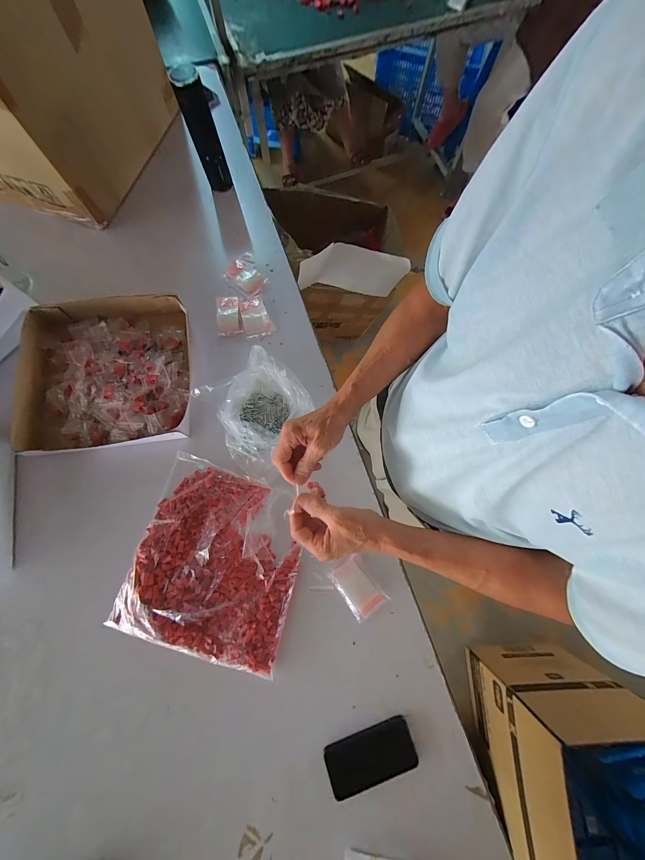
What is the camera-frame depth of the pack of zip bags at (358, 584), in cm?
56.9
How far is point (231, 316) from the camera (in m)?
0.699
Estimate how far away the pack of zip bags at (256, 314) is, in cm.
71.4
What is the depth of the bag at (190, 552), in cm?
56.0
